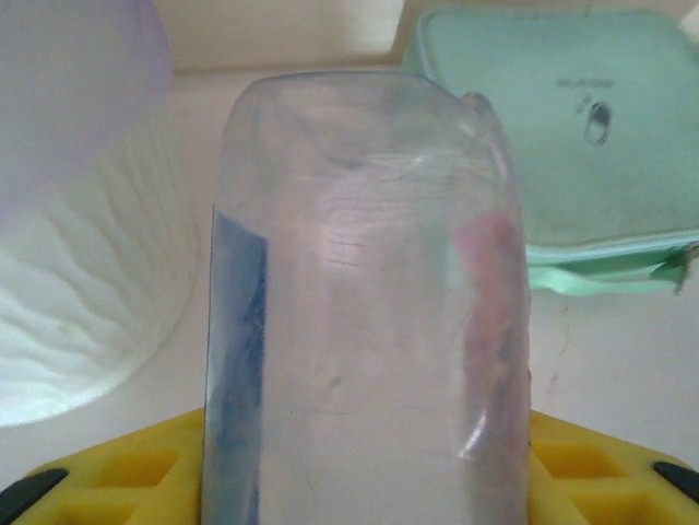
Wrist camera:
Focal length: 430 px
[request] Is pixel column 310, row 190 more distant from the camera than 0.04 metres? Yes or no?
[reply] yes
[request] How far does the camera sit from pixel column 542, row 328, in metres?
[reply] 0.344 metres
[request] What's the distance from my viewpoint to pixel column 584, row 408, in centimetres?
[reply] 32.3 centimetres
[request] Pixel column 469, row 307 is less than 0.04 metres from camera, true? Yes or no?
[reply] no
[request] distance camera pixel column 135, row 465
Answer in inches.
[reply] 2.8 inches
